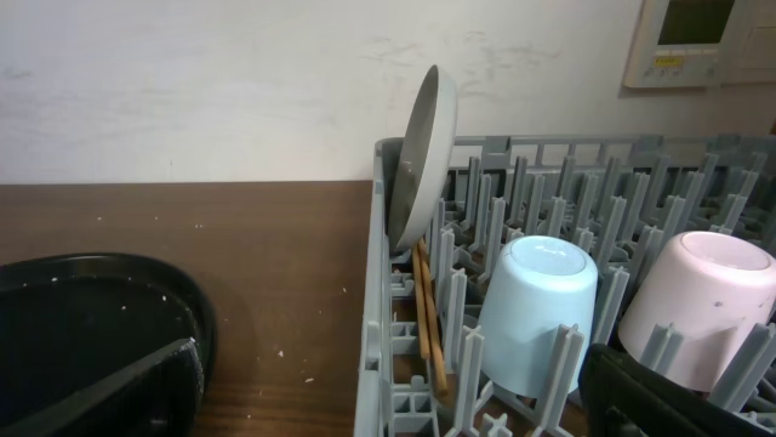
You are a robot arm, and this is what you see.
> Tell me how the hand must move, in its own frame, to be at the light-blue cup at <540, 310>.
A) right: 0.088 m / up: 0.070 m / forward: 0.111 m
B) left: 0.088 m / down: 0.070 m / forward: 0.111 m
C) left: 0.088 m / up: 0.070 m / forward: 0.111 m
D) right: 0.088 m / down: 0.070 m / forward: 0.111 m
D) right: 0.088 m / down: 0.070 m / forward: 0.111 m
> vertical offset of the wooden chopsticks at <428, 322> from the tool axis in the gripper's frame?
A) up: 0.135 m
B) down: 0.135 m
B) down: 0.135 m
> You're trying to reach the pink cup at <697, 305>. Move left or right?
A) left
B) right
B) right
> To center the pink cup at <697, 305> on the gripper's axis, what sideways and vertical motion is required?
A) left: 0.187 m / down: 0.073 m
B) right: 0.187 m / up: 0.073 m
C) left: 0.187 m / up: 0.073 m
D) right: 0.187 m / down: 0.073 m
D) right: 0.187 m / down: 0.073 m
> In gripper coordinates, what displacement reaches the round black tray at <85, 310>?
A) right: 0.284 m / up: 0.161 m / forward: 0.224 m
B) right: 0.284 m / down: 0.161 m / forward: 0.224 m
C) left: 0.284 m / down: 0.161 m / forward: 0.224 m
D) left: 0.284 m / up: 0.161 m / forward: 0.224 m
C) left: 0.284 m / down: 0.161 m / forward: 0.224 m
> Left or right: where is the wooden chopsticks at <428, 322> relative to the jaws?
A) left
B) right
B) right
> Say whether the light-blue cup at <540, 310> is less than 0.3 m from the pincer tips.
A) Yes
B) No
A) Yes
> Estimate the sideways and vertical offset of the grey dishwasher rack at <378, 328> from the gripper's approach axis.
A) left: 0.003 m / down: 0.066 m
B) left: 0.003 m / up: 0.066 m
A) left: 0.003 m / down: 0.066 m
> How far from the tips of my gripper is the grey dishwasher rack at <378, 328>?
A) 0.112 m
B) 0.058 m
A) 0.112 m
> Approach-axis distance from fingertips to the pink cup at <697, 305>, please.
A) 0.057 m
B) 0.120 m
B) 0.120 m
